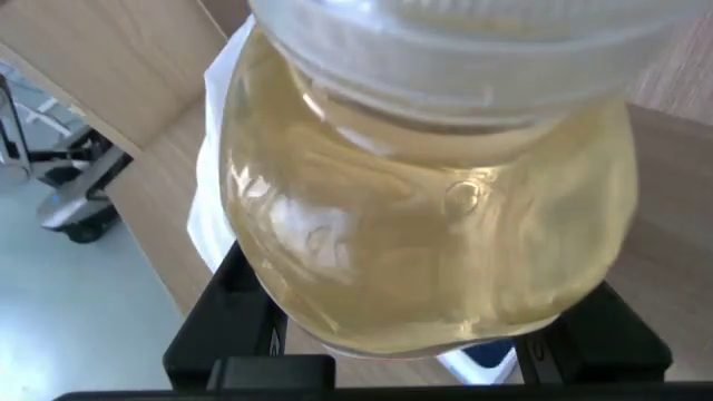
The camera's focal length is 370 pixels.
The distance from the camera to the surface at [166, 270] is 45.3 cm.
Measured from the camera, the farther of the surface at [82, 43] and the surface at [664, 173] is the surface at [82, 43].
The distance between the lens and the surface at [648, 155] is 33.1 cm.
